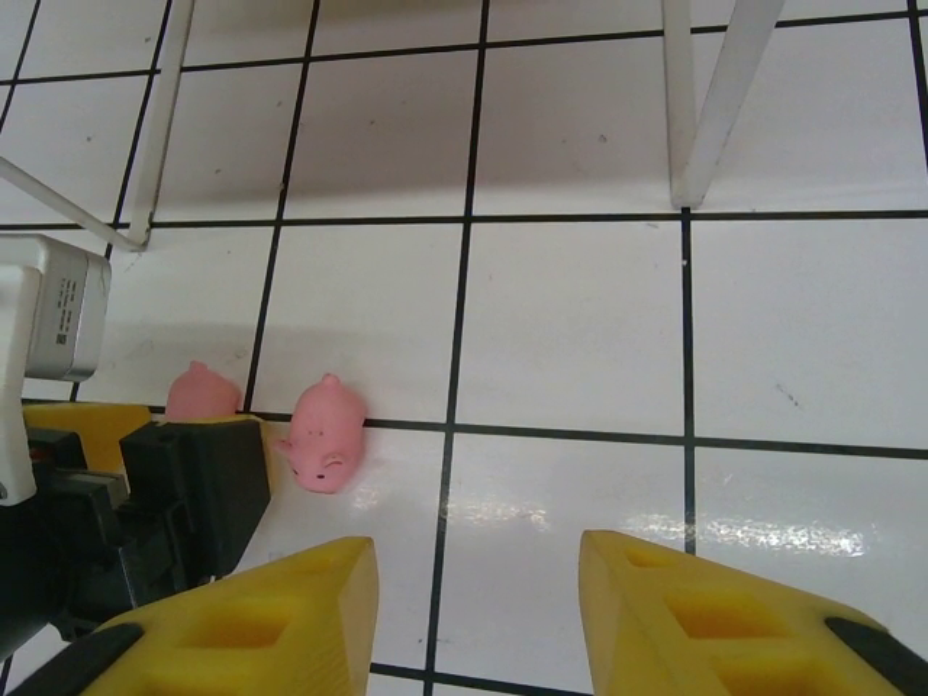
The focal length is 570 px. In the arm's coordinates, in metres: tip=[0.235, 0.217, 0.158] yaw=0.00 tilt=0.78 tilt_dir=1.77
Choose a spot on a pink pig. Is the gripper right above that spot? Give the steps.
Pink pig: pixel (324, 448)
Spot straight below the gripper: (546, 542)
Offset right in the image ~ -0.086 m
Offset up in the image ~ 0.039 m
Image right, in the arm's axes = (cos(yaw), sin(yaw)) = (cos(0.00), sin(0.00)) = (1.000, 0.000)
Image up, in the arm's axes = (-sin(yaw), cos(yaw)) = (0.000, 1.000)
Move = offset right * image right + offset up * image up = -0.086 * (1.000, 0.000) + 0.039 * (0.000, 1.000) = (-0.086, 0.039) m
Goal = tip + move = (0.235, 0.217) + (-0.086, 0.039) = (0.149, 0.256) m
Distance to move = sqrt((-0.086)**2 + 0.039**2) = 0.094 m
Lined up (within 0.02 m)? 0.094 >= 0.02, so no
